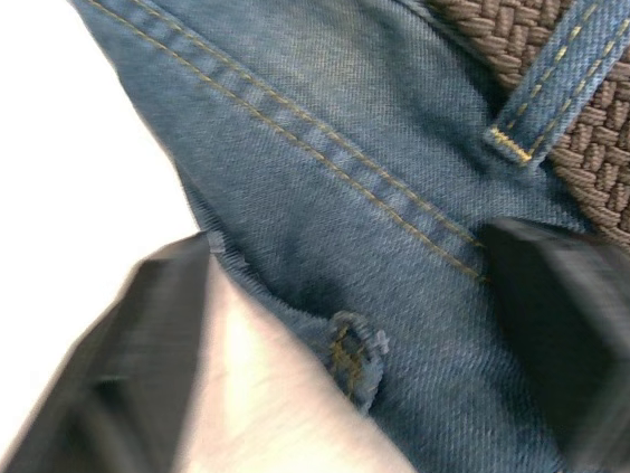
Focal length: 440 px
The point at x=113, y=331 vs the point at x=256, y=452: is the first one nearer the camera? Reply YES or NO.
YES

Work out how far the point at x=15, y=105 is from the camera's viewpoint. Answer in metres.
0.134 m

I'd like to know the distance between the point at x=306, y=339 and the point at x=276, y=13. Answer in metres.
0.087 m

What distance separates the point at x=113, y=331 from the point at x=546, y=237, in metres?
0.075 m

